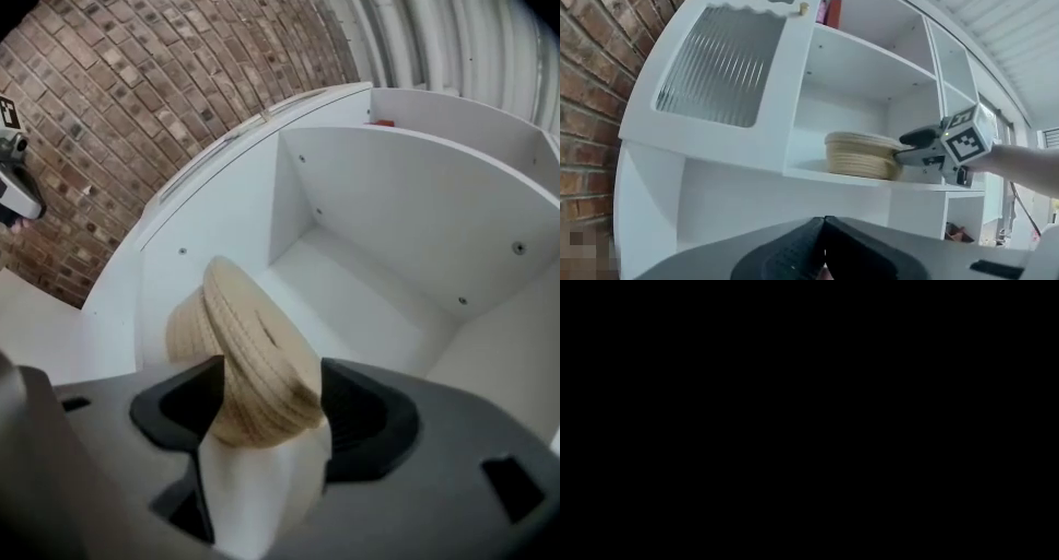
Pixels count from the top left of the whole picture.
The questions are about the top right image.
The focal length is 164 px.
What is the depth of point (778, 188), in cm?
54.3
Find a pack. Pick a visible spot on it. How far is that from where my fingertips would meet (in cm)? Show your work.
Where the fingertips would meet: pixel (836, 215), depth ≈ 11.0 cm
Pack: pixel (862, 155), depth ≈ 34.8 cm
Forward = object depth - fingertip depth = 34.8 - 11.0 = 23.8 cm
Right of the fingertips ≈ 7.2 cm
Down from the fingertips ≈ -2.1 cm
Total distance = sqrt(forward^2 + right^2 + down^2) = sqrt(23.8^2 + 7.2^2 + (-2.1)^2) = 25.0 cm
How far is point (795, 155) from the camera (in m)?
0.517
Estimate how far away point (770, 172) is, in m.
0.241
